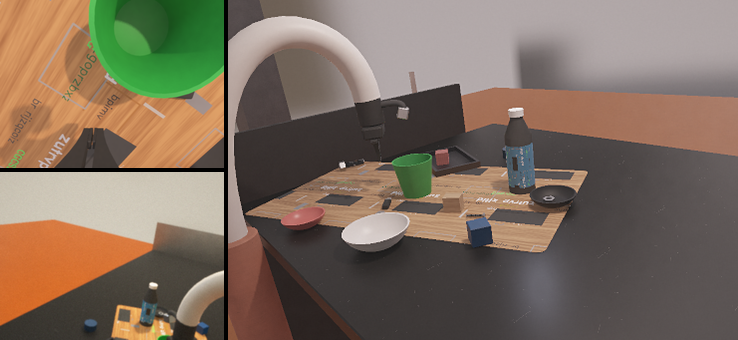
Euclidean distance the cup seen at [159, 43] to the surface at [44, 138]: 7.1 in
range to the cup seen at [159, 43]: 6.2 in
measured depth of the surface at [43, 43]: 6.2 in
